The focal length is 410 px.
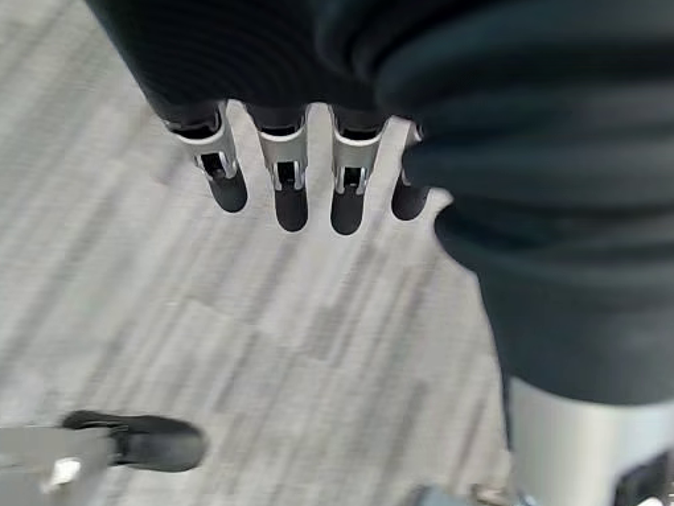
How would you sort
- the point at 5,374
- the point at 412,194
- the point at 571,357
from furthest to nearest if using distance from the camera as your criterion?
the point at 5,374
the point at 412,194
the point at 571,357

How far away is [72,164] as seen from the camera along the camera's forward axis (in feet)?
1.867

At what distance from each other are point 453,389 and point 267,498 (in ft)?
1.053

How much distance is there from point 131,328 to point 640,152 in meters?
0.591

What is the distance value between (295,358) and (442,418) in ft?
0.815

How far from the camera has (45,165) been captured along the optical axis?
560mm

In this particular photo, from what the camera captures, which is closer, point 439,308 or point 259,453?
point 259,453

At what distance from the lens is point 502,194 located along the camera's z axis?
5.7 cm

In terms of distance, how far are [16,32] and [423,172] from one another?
0.752 m

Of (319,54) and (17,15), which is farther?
(17,15)

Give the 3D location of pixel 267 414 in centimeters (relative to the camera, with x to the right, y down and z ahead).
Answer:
(-9.7, 22.5, 55.9)

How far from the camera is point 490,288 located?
2.56 inches

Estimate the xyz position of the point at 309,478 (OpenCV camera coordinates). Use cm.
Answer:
(-3.8, 31.6, 55.4)

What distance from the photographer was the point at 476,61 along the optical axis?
53 mm

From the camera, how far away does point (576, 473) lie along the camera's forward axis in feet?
0.222

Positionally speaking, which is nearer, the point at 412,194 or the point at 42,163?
the point at 412,194

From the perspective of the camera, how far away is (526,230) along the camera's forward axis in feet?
0.191

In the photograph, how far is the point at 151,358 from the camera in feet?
1.759

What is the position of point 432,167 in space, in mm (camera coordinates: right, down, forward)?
(15, -13, 65)

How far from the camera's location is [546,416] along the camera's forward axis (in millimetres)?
68

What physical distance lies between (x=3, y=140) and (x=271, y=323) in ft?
1.410

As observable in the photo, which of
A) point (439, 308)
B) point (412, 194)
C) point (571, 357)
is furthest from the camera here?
point (439, 308)

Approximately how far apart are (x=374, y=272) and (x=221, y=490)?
377 mm
